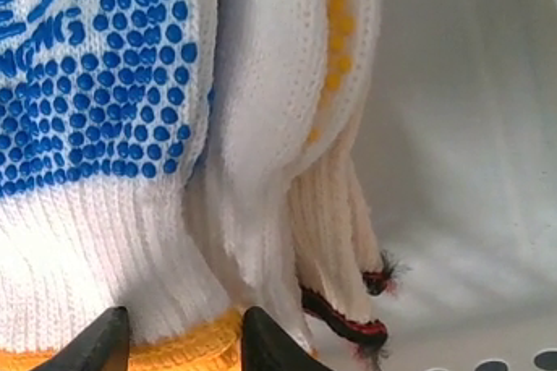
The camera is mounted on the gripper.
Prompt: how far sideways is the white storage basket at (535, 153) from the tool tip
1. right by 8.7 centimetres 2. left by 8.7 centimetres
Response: 1.

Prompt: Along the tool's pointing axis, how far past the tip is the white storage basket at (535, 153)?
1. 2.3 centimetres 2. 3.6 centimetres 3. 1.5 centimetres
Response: 2.

